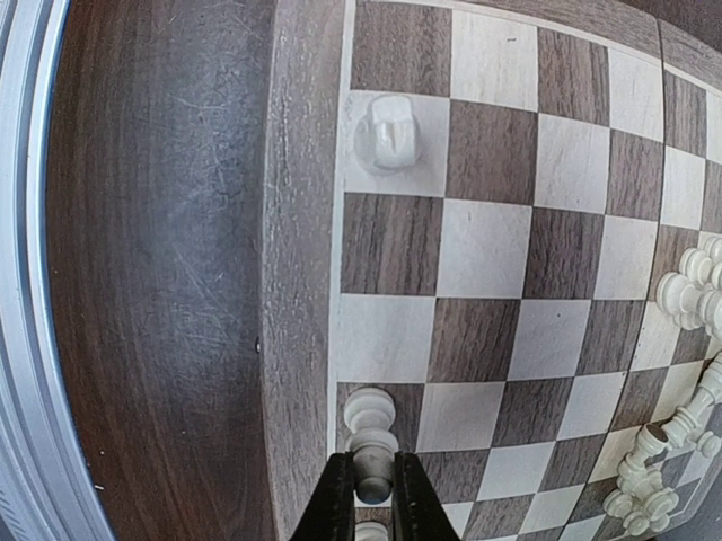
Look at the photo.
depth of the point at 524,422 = 13.0 centimeters.
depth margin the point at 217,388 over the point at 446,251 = 3.3 centimeters.
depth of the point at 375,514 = 13.7 centimeters.
